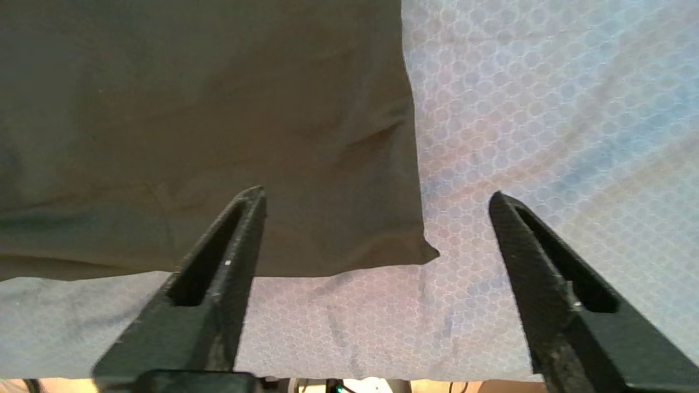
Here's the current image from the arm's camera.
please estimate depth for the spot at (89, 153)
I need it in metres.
The depth is 0.191 m.
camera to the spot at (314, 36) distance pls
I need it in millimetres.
Looks like 162 mm.
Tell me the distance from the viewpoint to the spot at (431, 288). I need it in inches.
Somewhere near 8.8 in.
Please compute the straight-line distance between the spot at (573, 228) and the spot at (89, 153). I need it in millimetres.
Roughly 271 mm.
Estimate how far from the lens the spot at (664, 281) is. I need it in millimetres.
That's 206 mm.
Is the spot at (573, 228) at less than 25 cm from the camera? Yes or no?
yes
